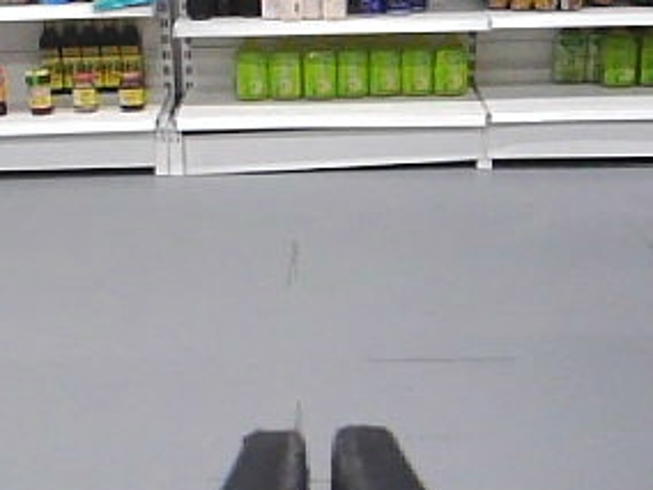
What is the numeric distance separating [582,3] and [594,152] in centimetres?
43.2

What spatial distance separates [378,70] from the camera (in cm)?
334.4

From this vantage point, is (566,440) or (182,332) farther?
(182,332)

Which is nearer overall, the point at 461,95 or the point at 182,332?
the point at 182,332

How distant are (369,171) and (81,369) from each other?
4.321ft

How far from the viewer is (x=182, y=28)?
320.3cm

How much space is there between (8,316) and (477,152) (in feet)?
4.751

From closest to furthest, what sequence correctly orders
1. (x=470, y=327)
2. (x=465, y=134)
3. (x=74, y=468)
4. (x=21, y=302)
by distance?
(x=74, y=468) → (x=470, y=327) → (x=21, y=302) → (x=465, y=134)

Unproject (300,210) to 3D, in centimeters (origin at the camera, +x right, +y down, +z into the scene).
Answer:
(-7.2, -9.1, 298.1)

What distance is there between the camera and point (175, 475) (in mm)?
1834

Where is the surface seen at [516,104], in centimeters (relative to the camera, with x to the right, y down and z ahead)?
(55.0, -41.0, 331.5)

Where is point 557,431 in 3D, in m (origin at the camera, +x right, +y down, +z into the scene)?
(0.390, 0.316, 1.940)

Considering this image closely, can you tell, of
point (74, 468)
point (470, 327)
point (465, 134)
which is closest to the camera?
point (74, 468)

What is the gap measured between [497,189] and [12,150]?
136.9cm

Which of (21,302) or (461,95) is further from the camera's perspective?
(461,95)

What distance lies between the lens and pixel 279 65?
10.926ft

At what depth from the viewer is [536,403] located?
6.635 feet

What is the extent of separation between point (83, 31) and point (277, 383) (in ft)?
5.543

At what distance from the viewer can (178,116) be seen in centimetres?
329.1

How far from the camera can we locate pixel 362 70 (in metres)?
3.343

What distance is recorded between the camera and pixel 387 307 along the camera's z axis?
2408 millimetres

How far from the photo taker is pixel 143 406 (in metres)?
2.039

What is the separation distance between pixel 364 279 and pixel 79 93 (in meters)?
1.207
